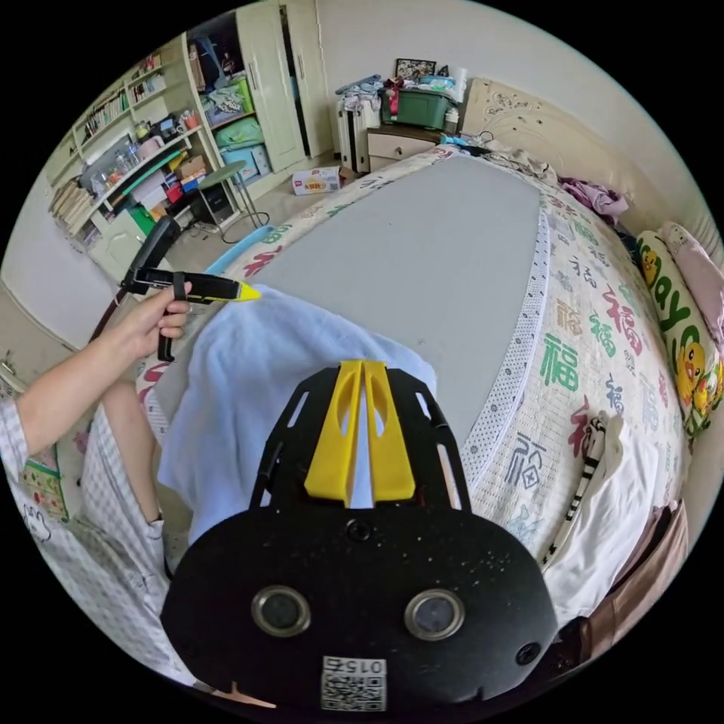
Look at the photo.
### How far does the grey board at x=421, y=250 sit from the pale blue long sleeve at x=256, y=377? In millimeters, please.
About 478 millimeters, straight-line.

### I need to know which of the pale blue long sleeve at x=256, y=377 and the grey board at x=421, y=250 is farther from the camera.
The grey board, I'd say.

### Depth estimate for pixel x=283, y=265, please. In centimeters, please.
Roughly 47.7 centimeters from the viewpoint.

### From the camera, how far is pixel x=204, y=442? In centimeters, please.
About 31.3 centimeters.

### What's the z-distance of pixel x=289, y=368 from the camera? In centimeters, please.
Close to 33.6 centimeters.

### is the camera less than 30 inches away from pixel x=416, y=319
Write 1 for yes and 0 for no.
1

